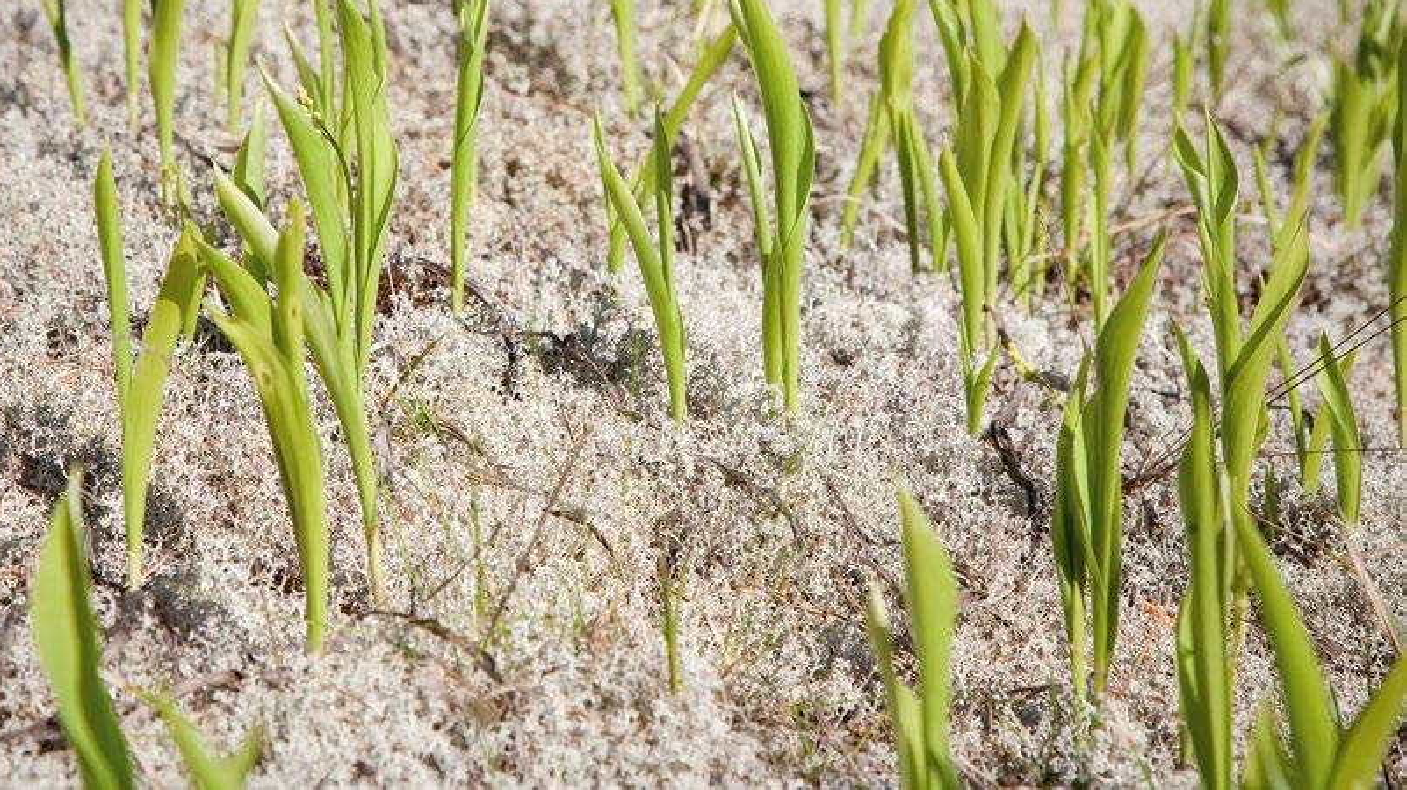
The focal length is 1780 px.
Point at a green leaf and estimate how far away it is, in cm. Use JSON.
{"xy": [288, 415], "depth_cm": 44.7}
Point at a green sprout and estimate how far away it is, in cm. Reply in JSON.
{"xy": [341, 222], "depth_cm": 49.6}
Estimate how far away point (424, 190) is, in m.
0.689
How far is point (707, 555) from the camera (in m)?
0.535
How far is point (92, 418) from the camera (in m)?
0.546
